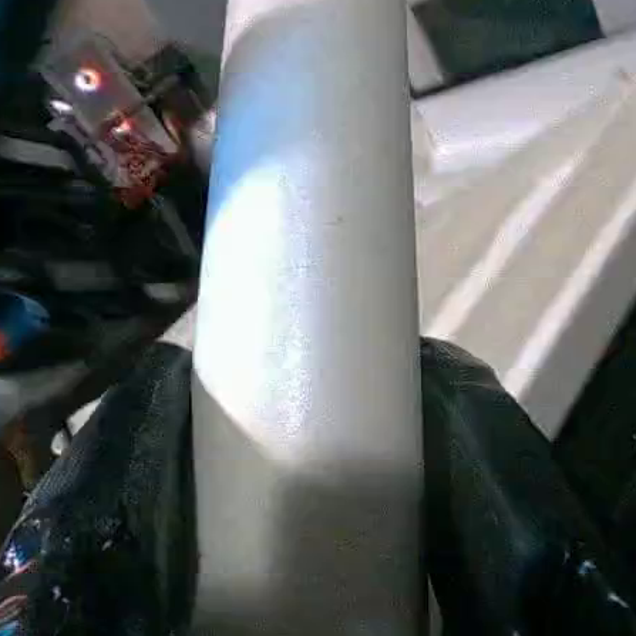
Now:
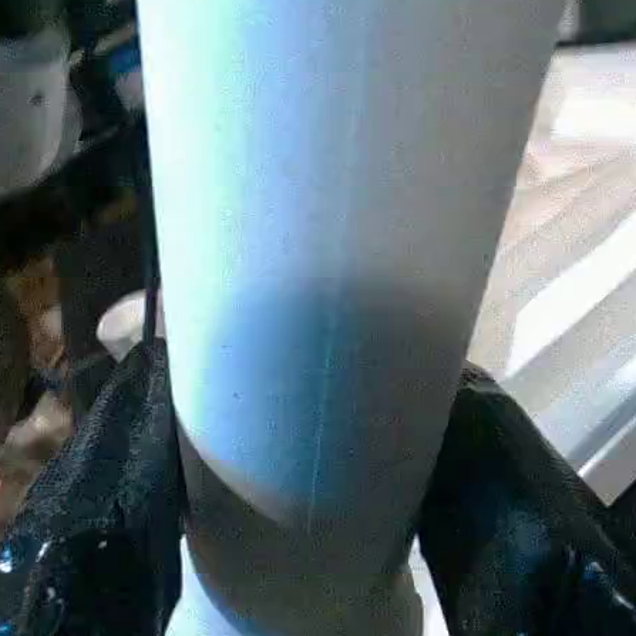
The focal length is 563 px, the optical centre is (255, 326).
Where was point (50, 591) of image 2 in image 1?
on the gripper
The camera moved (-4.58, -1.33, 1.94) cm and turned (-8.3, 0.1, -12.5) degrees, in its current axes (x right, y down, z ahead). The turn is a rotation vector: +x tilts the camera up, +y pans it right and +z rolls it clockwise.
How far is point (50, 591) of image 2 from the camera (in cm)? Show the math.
Same point in image 1: it moves with the camera, so can't triangulate
Depth by eye ≈ 5.7 cm
